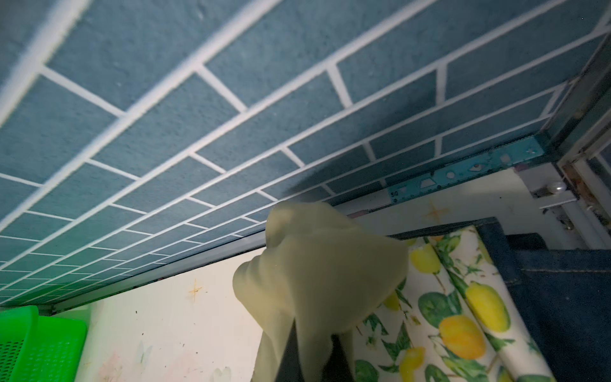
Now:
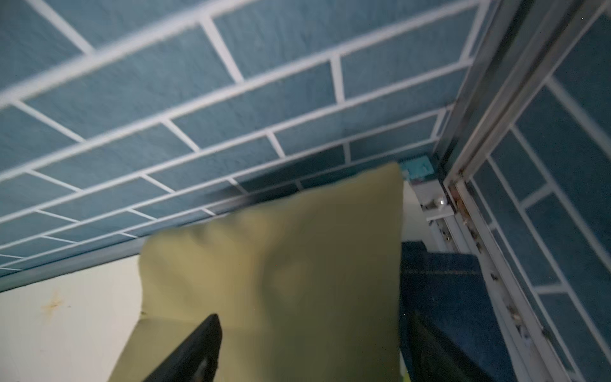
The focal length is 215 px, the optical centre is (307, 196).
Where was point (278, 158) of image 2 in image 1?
[369, 162]
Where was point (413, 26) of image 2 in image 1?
[537, 15]
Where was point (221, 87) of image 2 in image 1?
[332, 114]
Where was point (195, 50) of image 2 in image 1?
[317, 91]
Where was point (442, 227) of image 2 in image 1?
[560, 215]
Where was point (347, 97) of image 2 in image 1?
[447, 98]
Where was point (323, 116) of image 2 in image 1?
[419, 118]
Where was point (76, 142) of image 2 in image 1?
[219, 174]
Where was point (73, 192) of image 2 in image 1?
[209, 208]
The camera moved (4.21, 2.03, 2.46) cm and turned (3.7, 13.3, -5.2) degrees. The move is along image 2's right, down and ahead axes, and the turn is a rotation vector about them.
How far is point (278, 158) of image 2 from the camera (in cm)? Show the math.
In image 1: (369, 162)
Lens distortion: small
Corrected for the turn = (369, 162) rotated by (-3.7, -13.3, 5.2) degrees = (319, 180)
Parallax in x = 319 - 278 = 41 px
Pixels from centre = 319 - 307 = 12 px
Depth = (focal length · move right - pixels from centre · move ahead) / parallax = (215 · 4.21 - 12 · 2.46) / 41 = (905.15 - 29.52) / 41 = 875.63 / 41 = 21.4 cm
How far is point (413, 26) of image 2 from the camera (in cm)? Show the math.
In image 1: (537, 15)
Lens distortion: small, but non-square pixels can throw off triangulation
Depth ≈ 13.2 cm
